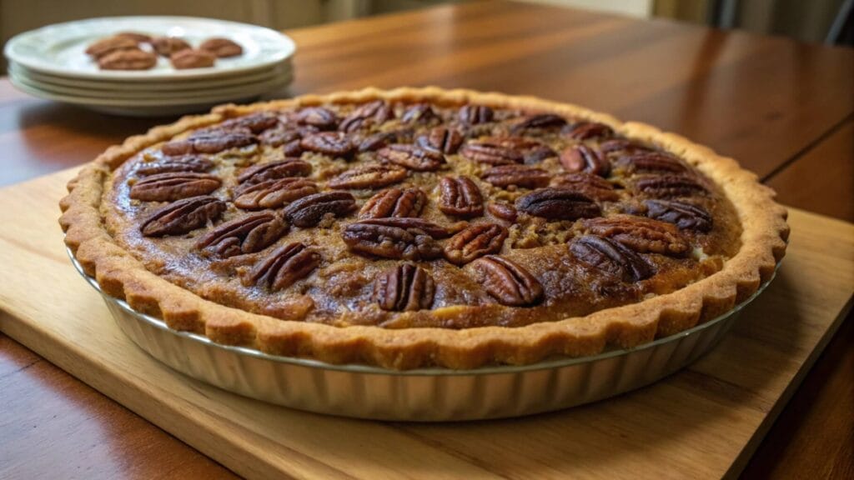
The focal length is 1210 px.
Operator: How far from the camera would you say the pie crust located at (434, 338) is?
Robot: Roughly 0.38m
Operator: How far from the camera would you say the brown pecan located at (640, 234) is?
Robot: Roughly 0.44m
Operator: How far from the camera would you say the pecan pie is?
Robot: Roughly 0.44m
